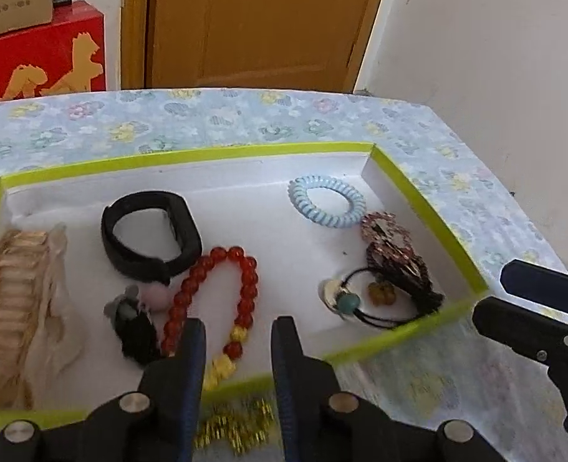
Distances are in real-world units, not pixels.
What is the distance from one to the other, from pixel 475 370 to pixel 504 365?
0.03 metres

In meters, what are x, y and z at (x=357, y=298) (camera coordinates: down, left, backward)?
(0.037, -0.041, -0.209)

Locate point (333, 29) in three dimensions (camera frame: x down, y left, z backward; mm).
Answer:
(-681, -186, -1171)

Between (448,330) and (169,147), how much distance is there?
24.6 cm

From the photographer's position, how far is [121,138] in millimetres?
288

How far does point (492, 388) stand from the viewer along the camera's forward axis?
20.4 centimetres

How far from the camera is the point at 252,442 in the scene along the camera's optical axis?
0.16 meters

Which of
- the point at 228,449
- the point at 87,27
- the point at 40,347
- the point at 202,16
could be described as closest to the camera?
the point at 40,347

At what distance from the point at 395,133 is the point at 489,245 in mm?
161

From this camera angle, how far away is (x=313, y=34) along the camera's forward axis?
1134mm

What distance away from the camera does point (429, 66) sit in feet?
4.05

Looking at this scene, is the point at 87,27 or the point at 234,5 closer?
the point at 87,27

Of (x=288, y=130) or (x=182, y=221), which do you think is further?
(x=288, y=130)

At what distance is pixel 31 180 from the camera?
0.648 ft

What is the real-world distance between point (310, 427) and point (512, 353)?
0.22 metres

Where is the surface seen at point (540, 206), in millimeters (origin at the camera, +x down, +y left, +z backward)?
(-77, -870, -1078)

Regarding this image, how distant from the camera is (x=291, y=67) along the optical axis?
46.44 inches

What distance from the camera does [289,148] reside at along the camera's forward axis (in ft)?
0.89

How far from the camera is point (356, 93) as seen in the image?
1.48m

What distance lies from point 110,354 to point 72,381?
24 mm

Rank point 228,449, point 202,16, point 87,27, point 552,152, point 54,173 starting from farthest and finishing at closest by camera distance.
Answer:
point 552,152 → point 202,16 → point 87,27 → point 54,173 → point 228,449

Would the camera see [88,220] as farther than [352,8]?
No

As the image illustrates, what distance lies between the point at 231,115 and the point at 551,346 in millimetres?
313
